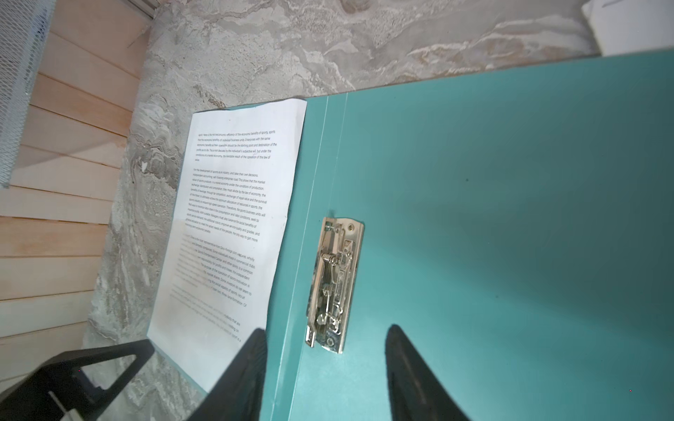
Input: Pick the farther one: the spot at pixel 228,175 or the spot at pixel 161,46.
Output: The spot at pixel 161,46.
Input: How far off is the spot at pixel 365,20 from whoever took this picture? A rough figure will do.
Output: Roughly 21 cm.
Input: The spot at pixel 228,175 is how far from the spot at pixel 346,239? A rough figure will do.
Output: Roughly 17 cm.
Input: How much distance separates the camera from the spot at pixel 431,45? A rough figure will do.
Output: Roughly 18 cm.
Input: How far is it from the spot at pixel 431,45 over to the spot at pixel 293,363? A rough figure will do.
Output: Roughly 27 cm.
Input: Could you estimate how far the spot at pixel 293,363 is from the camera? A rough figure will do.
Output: Roughly 20 cm.
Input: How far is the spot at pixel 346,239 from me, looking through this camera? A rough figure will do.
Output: Roughly 19 cm.
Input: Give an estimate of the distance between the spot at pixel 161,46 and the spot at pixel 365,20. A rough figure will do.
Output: Roughly 42 cm.
